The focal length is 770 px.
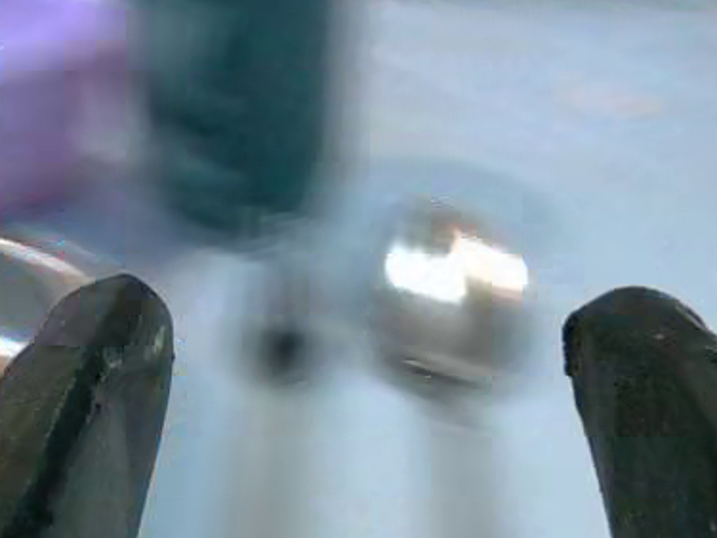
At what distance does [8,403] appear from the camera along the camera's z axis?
67 millimetres

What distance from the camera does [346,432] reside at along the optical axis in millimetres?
185

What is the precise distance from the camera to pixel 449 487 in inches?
6.82

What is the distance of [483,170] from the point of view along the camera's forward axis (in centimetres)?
32.0

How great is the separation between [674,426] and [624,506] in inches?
0.65

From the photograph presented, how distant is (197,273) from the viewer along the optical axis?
0.234m

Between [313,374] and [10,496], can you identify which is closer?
[10,496]

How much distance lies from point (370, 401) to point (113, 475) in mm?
123

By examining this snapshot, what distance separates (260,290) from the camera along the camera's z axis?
22.8 cm

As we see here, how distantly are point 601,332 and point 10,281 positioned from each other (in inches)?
6.29

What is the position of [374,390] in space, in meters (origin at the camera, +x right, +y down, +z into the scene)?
(0.004, 0.031, 0.196)

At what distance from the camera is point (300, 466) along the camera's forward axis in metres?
0.176

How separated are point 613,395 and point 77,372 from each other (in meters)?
0.059

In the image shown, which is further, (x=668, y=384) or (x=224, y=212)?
(x=224, y=212)

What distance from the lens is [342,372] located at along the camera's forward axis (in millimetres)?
201

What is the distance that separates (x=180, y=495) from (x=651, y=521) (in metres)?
0.113

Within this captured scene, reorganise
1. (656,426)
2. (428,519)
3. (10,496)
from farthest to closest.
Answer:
(428,519), (656,426), (10,496)

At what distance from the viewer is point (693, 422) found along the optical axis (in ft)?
0.239

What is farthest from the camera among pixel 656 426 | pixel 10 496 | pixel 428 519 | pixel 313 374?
pixel 313 374

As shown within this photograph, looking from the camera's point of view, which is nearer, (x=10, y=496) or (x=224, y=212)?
(x=10, y=496)

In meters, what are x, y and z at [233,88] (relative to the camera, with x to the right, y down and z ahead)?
(-0.035, -0.050, 0.213)

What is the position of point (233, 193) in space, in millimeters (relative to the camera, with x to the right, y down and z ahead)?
(-38, -23, 230)

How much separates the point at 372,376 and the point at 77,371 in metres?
0.134
